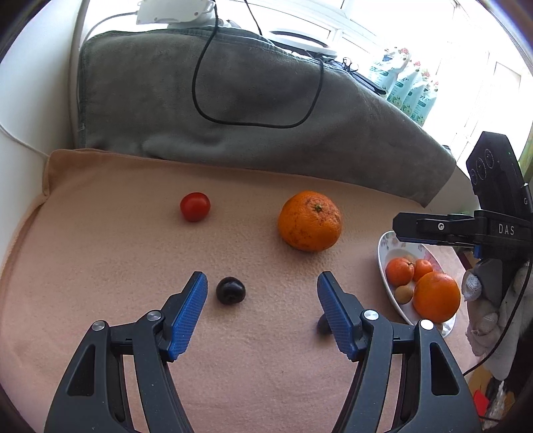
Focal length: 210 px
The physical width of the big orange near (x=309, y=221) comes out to 6.9 cm.
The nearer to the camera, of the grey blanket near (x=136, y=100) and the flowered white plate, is the grey blanket.
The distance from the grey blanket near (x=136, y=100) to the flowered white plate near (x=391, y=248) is 41.0 cm.
